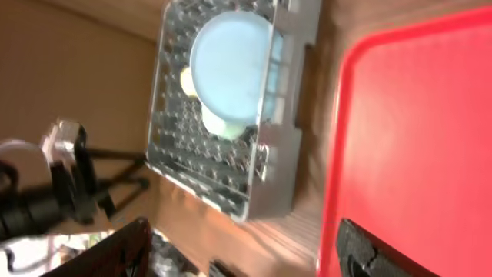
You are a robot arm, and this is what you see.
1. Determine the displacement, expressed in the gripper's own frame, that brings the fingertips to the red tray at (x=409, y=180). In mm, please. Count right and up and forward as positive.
(210, -110, 195)
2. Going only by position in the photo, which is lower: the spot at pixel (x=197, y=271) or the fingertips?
The spot at pixel (x=197, y=271)
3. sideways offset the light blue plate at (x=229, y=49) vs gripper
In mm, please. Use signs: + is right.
-27
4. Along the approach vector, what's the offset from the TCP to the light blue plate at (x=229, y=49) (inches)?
14.6
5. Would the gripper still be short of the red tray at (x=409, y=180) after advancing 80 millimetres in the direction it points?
Yep
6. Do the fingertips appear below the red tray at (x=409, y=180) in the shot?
Yep
